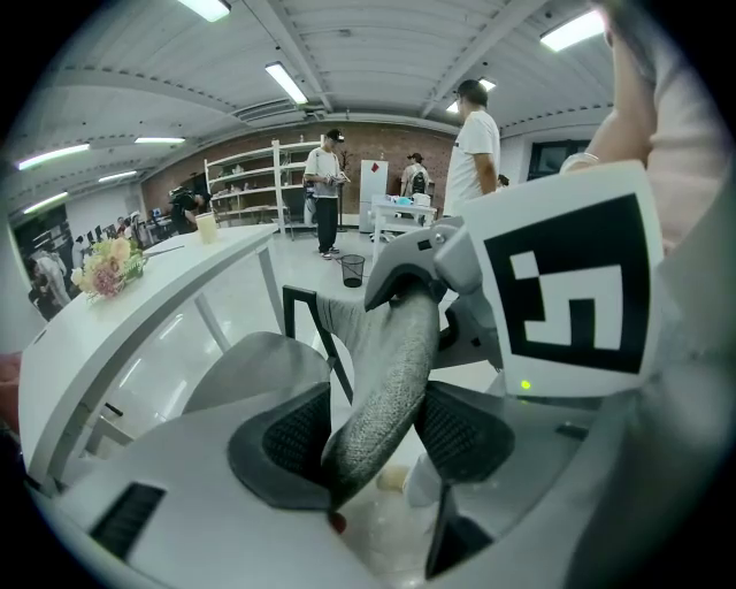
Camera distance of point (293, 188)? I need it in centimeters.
About 321 centimeters from the camera.
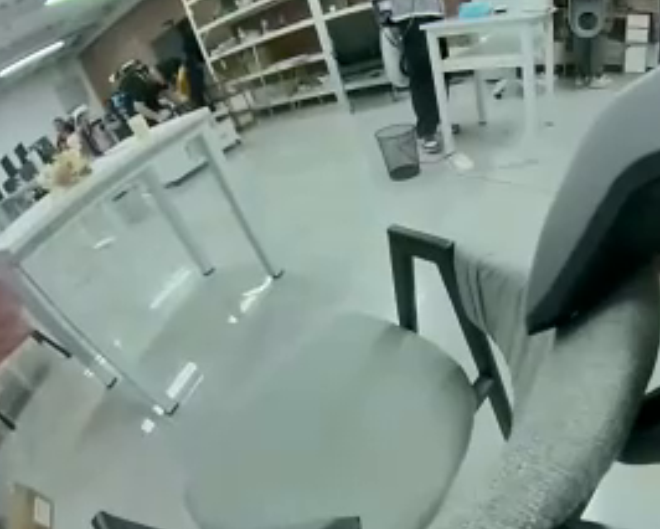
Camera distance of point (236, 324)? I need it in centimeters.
About 169 centimeters from the camera.
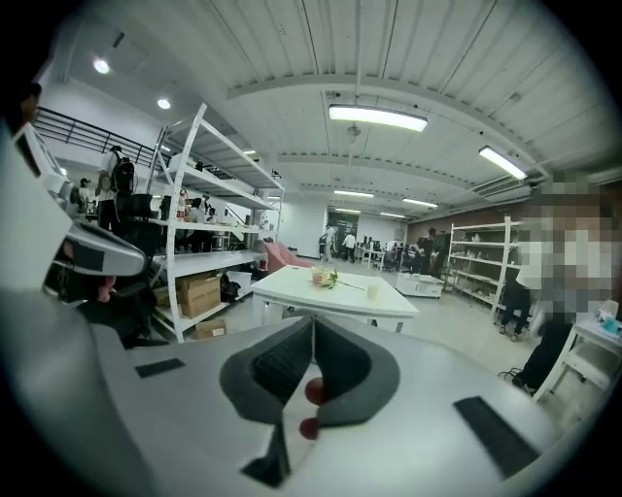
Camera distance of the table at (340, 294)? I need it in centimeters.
About 74 centimeters from the camera.
